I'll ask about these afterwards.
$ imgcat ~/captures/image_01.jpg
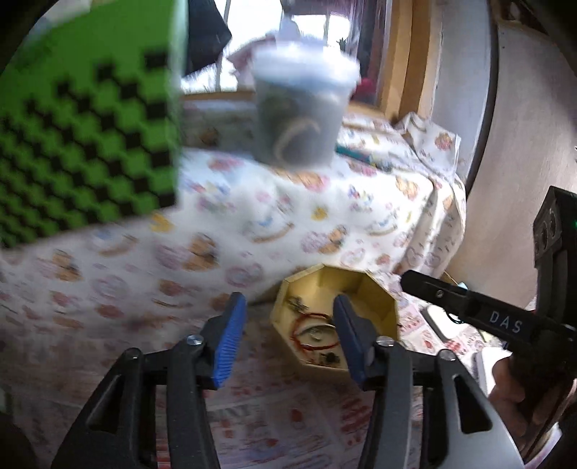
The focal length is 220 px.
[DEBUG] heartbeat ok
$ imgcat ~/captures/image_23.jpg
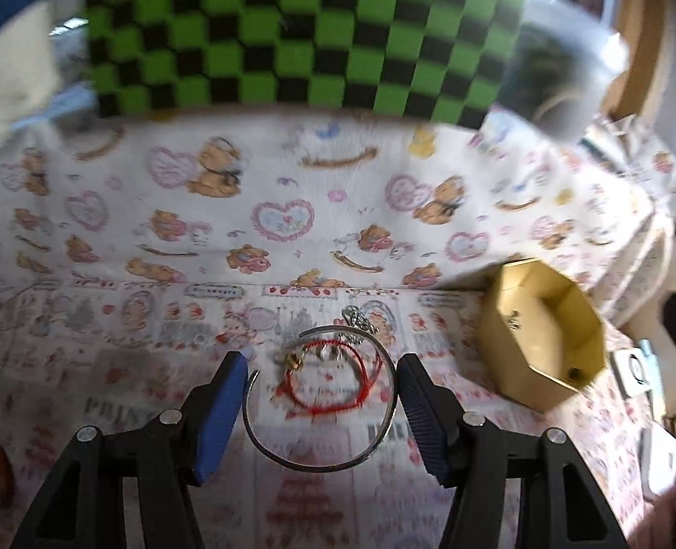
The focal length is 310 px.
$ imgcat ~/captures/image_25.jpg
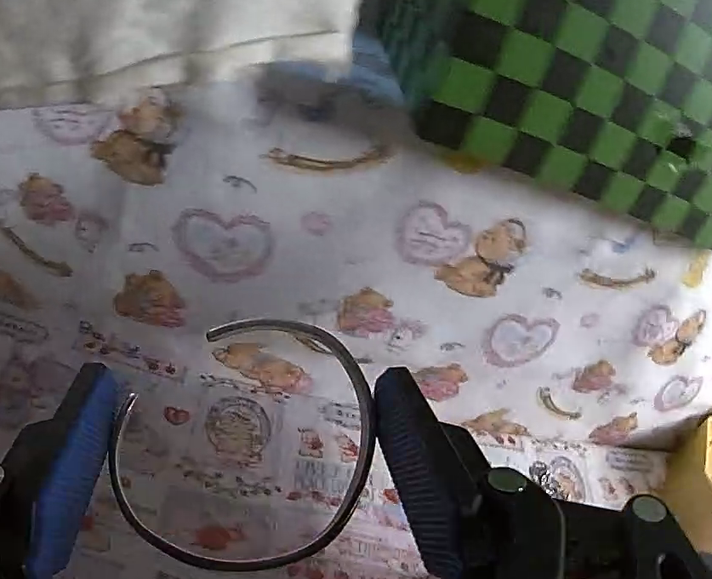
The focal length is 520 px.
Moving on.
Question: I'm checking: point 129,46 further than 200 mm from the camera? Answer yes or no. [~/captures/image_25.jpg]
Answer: no

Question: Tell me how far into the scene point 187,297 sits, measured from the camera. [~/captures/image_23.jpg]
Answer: 215 mm.

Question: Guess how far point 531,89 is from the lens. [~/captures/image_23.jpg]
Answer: It's roughly 132 mm from the lens.

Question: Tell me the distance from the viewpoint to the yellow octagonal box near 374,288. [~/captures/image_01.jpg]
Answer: It's roughly 228 mm from the lens.

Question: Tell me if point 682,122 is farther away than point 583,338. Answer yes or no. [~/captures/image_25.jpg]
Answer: no

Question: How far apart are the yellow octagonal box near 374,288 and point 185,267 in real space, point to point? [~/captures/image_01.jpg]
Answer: Estimated: 194 mm.

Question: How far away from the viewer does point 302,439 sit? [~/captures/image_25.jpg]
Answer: The camera is 218 mm from point 302,439.

